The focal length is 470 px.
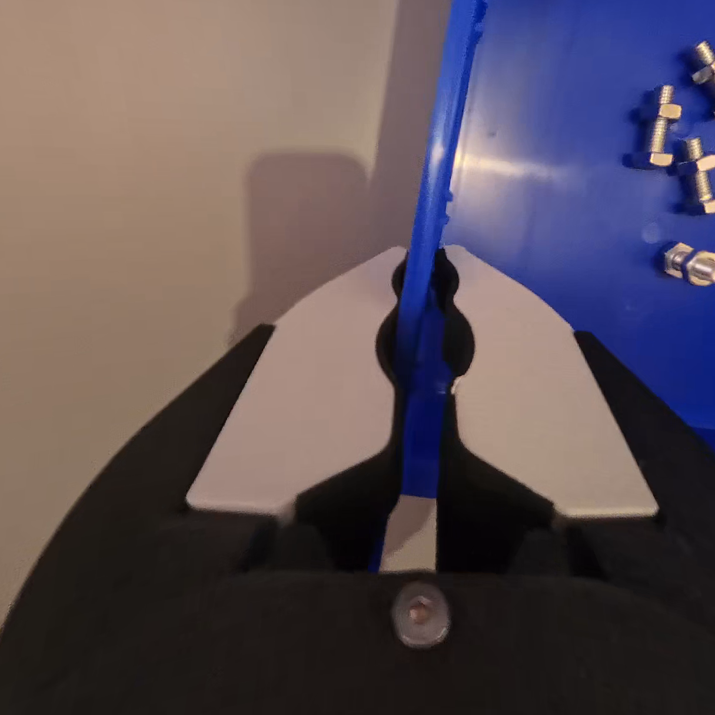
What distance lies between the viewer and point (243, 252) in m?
0.199

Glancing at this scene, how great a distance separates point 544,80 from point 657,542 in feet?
0.558

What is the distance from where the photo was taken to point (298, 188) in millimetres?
188

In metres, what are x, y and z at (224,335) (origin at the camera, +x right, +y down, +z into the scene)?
(-0.055, -0.012, 0.213)

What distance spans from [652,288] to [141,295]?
0.217 metres

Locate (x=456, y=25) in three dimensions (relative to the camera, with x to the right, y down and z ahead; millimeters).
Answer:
(18, -63, 79)

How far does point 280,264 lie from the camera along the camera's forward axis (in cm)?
20.0

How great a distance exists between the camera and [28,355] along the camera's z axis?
0.221 metres

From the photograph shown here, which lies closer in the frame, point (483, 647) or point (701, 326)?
point (483, 647)

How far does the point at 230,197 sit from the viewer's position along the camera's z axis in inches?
7.53

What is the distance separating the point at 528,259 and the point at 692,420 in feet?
0.372

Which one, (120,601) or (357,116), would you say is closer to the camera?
(120,601)

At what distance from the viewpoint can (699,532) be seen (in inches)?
2.33

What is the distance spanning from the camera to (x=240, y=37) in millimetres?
169

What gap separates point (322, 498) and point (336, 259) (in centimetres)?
14.1

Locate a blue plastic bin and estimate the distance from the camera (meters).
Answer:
(563, 88), 0.163 meters

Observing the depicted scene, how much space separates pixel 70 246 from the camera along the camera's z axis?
203mm
